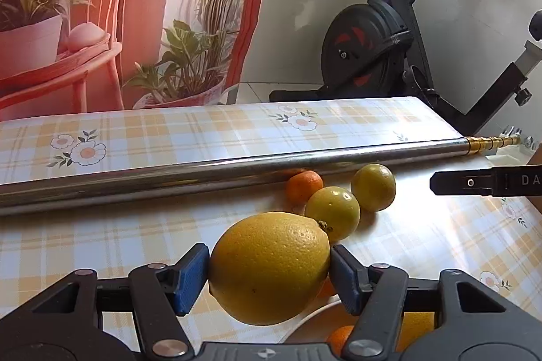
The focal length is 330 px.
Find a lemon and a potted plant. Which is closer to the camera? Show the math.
Lemon: at (269, 263), depth ≈ 12.4 cm
Potted plant: at (18, 12), depth ≈ 35.3 cm
Comparison: 12.4 < 35.3
Closer to the camera: lemon
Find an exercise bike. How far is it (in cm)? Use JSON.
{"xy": [373, 54], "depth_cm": 111.6}
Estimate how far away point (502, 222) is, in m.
0.366
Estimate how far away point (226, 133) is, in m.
0.380
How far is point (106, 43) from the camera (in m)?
0.558
